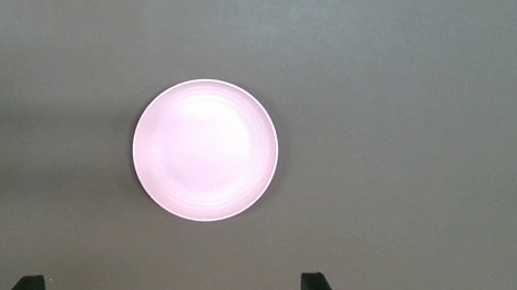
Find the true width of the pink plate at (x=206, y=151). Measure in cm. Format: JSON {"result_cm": 19.8}
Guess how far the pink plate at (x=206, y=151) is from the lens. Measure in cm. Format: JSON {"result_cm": 59.9}
